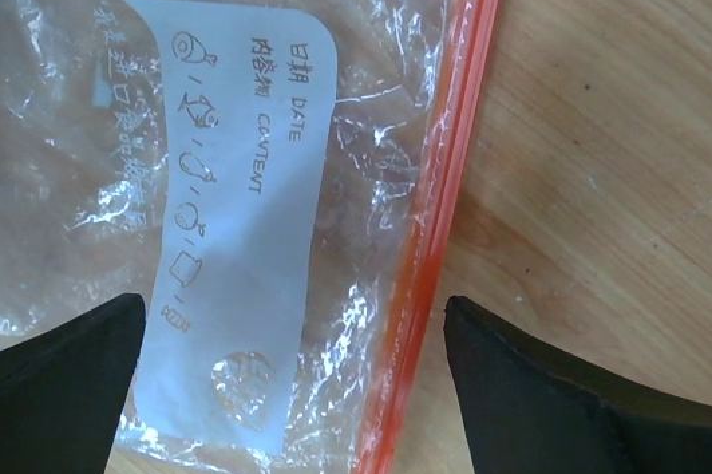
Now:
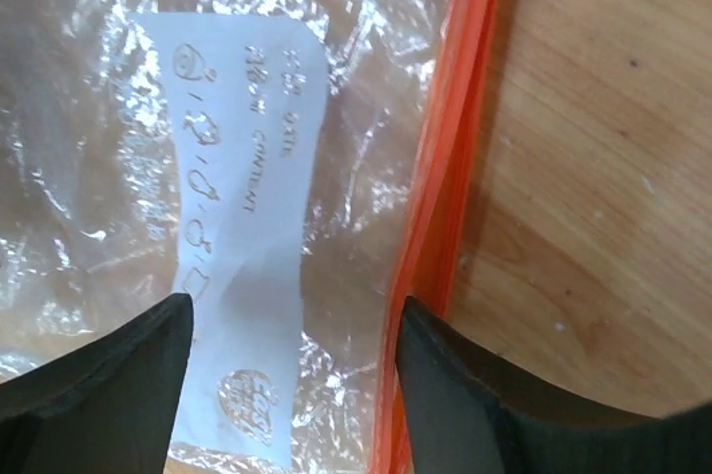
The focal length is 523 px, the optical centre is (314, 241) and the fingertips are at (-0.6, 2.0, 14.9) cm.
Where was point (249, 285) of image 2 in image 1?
[251, 267]
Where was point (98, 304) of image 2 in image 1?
[54, 298]
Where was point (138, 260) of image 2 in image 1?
[112, 247]
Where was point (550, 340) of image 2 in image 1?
[511, 310]
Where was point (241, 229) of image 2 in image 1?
[243, 211]
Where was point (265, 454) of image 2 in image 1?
[256, 443]
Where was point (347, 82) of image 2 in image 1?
[355, 75]
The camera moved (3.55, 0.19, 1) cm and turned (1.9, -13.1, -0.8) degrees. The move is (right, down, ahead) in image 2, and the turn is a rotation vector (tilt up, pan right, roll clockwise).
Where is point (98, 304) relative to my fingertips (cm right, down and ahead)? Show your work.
Match in image 1: (54, 298)
Lens distortion: small
Without the rotation = (54, 298) rotated by (-1.9, 13.1, 0.8) degrees = (189, 308)
Disparity in x = 189 - 98 = 91 px
Pixels from centre = 189 - 314 = -125 px
Depth = (focal length · move right - pixels from centre · move ahead) / disparity = (523 · 3.55 - (-125) · 1) / 91 = (1856.65 - (-125)) / 91 = 1981.65 / 91 = 21.8 cm
Right of the camera = (x - centre x) · depth / focal length = (98 - 314) · 21.8 / 523 = -9.0 cm
Down from the camera = (y - centre y) · depth / focal length = (304 - 241) · 21.8 / 523 = 2.6 cm
Offset = (right, down, depth) - fingertips = (-9.0, 2.6, 21.8) - (-0.6, 2.0, 14.9) = (-8.4, 0.6, 6.9) cm
Between the fingers? no
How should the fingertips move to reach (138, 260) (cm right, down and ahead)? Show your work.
Match in image 1: (112, 247)
Lens distortion: small
Without the rotation = (112, 247) rotated by (-1.9, 13.1, 0.8) degrees = (240, 262)
Disparity in x = 240 - 138 = 102 px
Pixels from centre = 240 - 314 = -74 px
Depth = (focal length · move right - pixels from centre · move ahead) / disparity = (523 · 3.55 - (-74) · 1) / 102 = (1856.65 - (-74)) / 102 = 1930.65 / 102 = 18.9 cm
Right of the camera = (x - centre x) · depth / focal length = (138 - 314) · 18.9 / 523 = -6.4 cm
Down from the camera = (y - centre y) · depth / focal length = (260 - 241) · 18.9 / 523 = 0.7 cm
Offset = (right, down, depth) - fingertips = (-6.4, 0.7, 18.9) - (-0.6, 2.0, 14.9) = (-5.8, -1.3, 4.0) cm
Between the fingers? no
